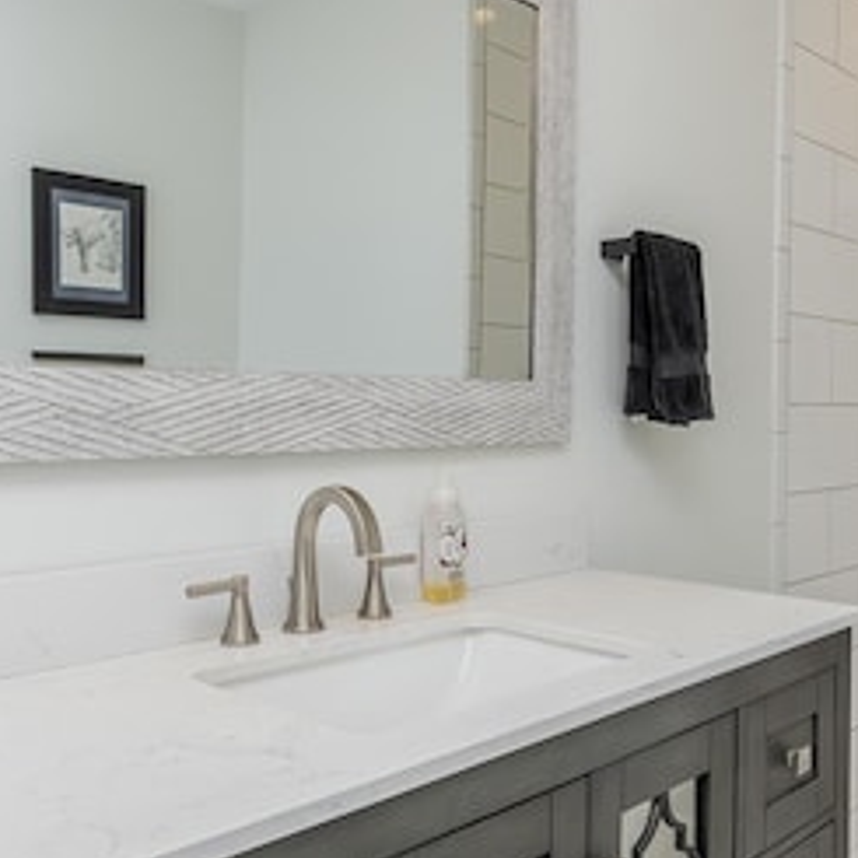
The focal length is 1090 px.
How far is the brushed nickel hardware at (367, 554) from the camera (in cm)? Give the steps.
Edges: (319, 486), (319, 632)
True size ≈ 17.6 cm
Size in pixels = 632 - 486 = 146 px
Distance from the camera = focal length · true size / size in pixels = 1090 · 17.6 / 146 = 131.4 cm
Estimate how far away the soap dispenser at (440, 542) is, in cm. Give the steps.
Edges: (443, 480), (443, 604)
True size ≈ 16.8 cm
Size in pixels = 604 - 480 = 124 px
Distance from the camera = focal length · true size / size in pixels = 1090 · 16.8 / 124 = 147.7 cm
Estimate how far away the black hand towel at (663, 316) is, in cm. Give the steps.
Edges: (668, 235), (669, 425)
True size ≈ 32.0 cm
Size in pixels = √((669 - 668)² + (425 - 235)²) = 190 px
Distance from the camera = focal length · true size / size in pixels = 1090 · 32.0 / 190 = 183.6 cm
